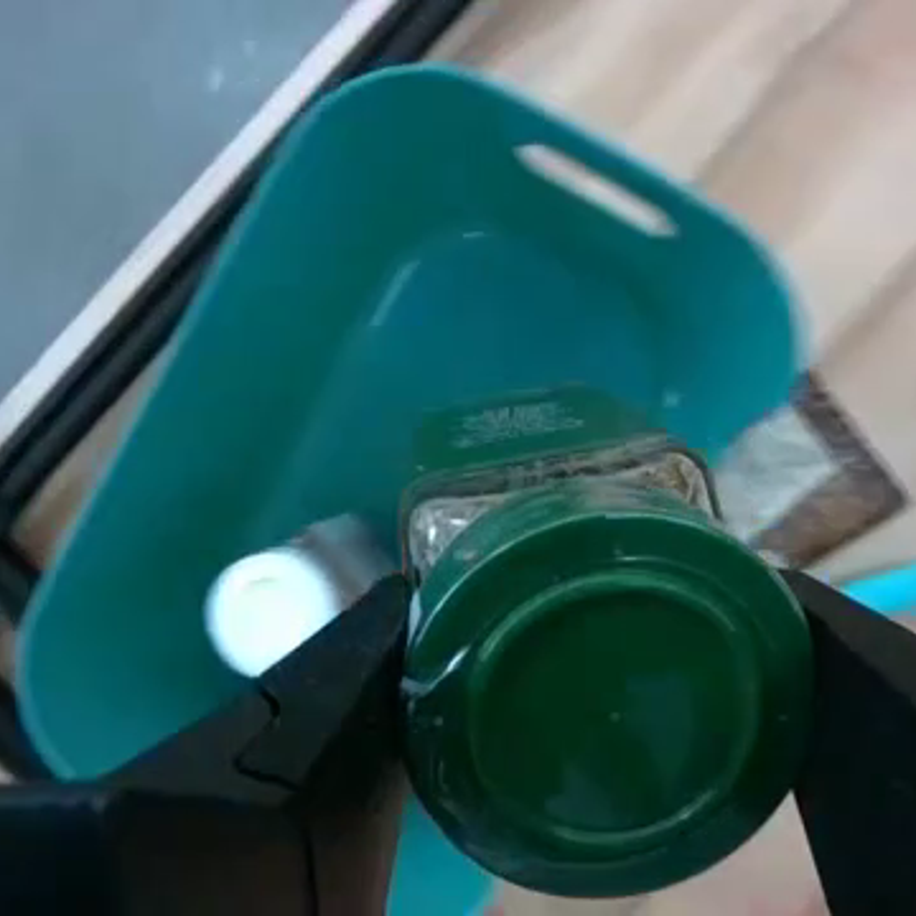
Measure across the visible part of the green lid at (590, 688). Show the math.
Real size ≈ 4.3 cm
Edges: (405, 688), (810, 688)
Apparent size = 810 - 405 = 405 px
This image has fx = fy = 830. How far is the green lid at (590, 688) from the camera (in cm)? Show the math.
Distance from the camera = focal length * real size / apparent size = 830 * 4.3 / 405 = 8.8 cm
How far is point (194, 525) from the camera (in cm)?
35.4
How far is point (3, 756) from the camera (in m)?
0.38
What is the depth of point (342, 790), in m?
0.07
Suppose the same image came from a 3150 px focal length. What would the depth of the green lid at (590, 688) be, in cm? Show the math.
Distance from the camera = focal length * real size / apparent size = 3150 * 4.3 / 405 = 33.4 cm
